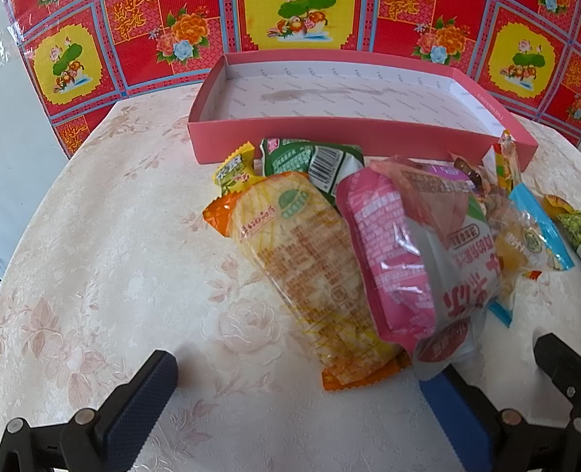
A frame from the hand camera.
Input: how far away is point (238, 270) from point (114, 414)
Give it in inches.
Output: It comes to 3 inches.
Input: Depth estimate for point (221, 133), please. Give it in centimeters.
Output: Estimated at 17 centimeters.
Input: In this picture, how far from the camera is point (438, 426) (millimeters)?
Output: 89 millimeters.
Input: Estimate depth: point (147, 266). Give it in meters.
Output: Around 0.14 meters.
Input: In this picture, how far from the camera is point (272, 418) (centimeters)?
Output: It's roughly 10 centimeters from the lens.
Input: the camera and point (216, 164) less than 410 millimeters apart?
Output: yes
